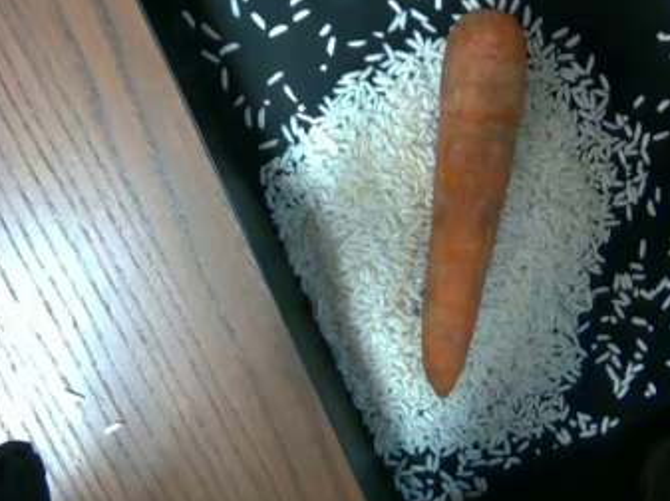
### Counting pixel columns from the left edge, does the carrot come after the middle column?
yes

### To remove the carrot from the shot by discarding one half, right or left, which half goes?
right

